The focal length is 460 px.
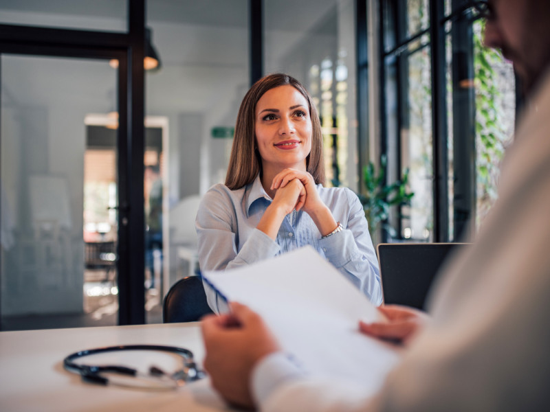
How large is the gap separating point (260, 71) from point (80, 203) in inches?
82.1

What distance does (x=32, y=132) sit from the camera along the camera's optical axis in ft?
12.8

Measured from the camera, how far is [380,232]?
4.66m

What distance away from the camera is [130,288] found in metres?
4.01

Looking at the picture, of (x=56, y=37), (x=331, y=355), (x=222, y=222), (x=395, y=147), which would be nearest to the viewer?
(x=331, y=355)

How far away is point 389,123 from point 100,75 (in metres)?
2.80

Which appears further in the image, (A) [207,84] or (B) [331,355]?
(A) [207,84]

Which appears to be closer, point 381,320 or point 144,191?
point 381,320

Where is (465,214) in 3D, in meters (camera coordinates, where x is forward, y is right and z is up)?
(3.53, 1.47, -0.07)

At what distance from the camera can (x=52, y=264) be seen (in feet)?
12.9

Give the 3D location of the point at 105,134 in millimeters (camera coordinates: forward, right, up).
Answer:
(4051, -1501, 630)

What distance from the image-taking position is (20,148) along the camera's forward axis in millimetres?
3875

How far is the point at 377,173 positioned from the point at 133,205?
249 centimetres

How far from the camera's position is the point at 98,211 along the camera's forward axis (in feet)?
13.2

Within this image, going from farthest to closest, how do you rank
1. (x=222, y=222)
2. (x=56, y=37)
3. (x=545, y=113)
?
(x=56, y=37)
(x=222, y=222)
(x=545, y=113)

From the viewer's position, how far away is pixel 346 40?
4906 mm

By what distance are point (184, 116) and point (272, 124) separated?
270cm

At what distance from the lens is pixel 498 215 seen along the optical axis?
14.0 inches

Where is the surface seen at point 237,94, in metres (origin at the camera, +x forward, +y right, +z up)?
(4.48, -0.37, 1.09)

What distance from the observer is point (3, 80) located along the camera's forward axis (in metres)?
3.89

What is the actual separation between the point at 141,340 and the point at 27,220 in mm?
3375

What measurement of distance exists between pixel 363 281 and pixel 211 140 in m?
3.13

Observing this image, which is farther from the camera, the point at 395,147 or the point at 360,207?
the point at 395,147
